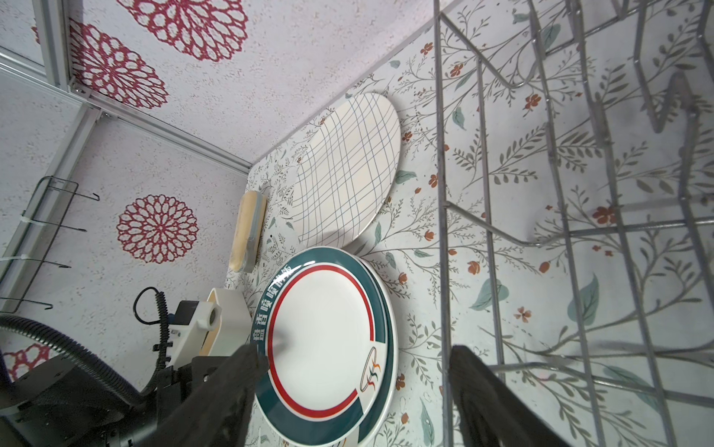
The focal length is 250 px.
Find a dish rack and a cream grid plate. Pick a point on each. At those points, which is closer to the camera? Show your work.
Dish rack: at (567, 234), depth ≈ 17.7 cm
Cream grid plate: at (347, 174), depth ≈ 40.9 cm
Compare the depths: 17.7 < 40.9
Answer: dish rack
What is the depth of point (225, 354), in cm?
46.7
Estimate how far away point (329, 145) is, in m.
0.47
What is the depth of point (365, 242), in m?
0.34
